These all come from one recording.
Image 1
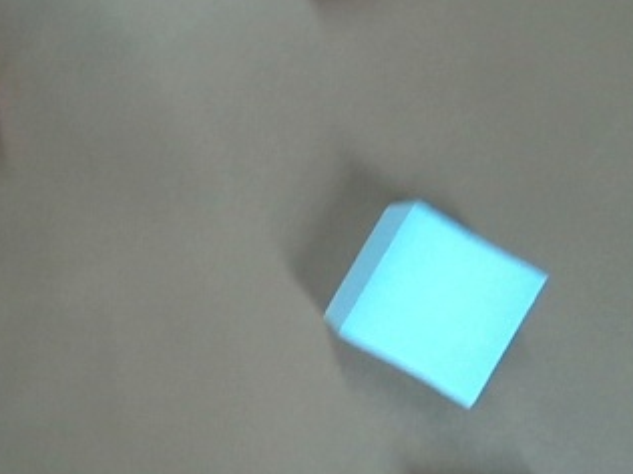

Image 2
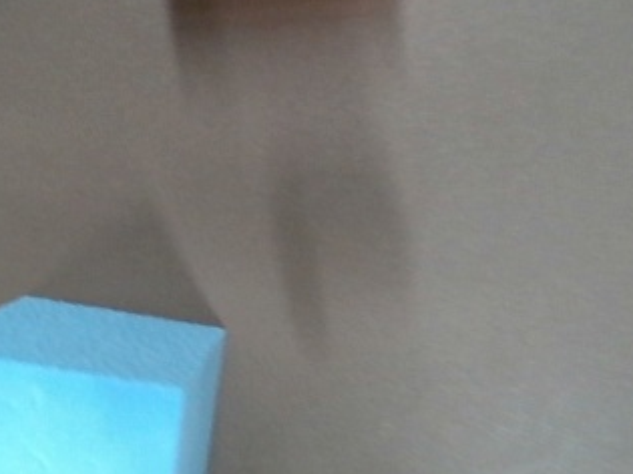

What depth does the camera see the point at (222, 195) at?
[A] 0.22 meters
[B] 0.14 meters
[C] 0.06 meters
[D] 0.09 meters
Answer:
A
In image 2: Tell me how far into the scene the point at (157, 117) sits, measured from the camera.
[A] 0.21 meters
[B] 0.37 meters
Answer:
A
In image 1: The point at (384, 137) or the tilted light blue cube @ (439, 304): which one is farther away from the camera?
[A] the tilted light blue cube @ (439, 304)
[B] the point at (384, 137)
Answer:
B
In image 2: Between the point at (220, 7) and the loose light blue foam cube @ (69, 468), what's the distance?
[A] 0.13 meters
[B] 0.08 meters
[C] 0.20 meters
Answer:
A
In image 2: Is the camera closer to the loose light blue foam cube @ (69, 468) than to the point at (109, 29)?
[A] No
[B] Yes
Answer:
B
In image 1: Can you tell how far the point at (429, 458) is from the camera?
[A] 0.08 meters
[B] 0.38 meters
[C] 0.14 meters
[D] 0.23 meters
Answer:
B
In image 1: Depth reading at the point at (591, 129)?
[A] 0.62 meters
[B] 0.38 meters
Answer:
B
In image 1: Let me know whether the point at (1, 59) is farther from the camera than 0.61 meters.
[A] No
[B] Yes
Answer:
A
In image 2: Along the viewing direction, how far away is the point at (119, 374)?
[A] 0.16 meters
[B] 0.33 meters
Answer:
A
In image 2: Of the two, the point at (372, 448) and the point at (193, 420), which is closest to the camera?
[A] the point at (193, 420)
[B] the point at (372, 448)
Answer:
A
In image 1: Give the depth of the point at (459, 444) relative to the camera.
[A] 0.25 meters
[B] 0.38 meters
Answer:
B
